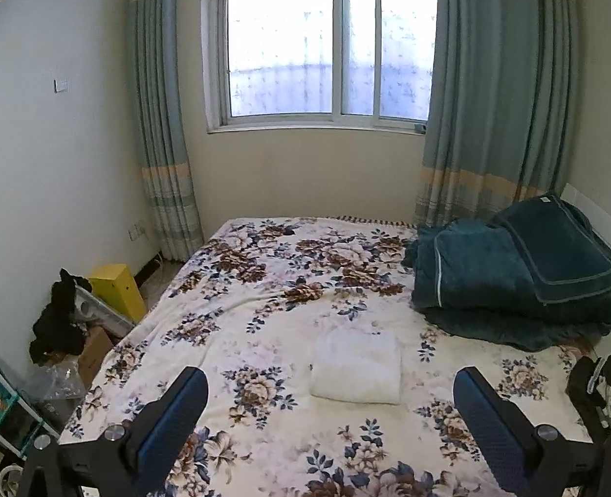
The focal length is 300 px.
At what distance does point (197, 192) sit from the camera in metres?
1.908

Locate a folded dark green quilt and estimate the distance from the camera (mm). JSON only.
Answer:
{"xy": [517, 281], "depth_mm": 718}

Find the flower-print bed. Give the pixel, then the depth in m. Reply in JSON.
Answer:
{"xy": [278, 300], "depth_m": 0.993}

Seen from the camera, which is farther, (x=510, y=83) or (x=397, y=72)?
(x=397, y=72)

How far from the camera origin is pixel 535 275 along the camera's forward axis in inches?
27.77

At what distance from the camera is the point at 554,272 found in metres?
0.663

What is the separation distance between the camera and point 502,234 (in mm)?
896

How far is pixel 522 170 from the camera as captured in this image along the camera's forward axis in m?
1.323

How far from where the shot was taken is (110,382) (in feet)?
2.279

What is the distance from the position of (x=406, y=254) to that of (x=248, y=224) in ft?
2.606

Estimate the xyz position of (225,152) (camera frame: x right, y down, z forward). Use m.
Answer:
(-0.488, -0.585, 1.715)

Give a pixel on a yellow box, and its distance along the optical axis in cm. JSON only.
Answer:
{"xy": [117, 291], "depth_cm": 141.6}

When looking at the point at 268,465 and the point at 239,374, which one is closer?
the point at 268,465

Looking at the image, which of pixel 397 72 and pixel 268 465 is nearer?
pixel 268 465

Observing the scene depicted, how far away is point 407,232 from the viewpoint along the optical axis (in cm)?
140.7

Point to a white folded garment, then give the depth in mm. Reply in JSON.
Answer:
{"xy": [357, 365], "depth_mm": 728}

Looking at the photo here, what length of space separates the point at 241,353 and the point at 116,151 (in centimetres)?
163.2

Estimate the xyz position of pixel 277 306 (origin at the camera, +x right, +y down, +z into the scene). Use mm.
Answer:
(-92, 188, 965)

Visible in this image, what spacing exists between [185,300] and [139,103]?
1.366 m

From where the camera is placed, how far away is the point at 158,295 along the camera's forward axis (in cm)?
179.5

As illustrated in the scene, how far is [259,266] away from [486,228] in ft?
2.917
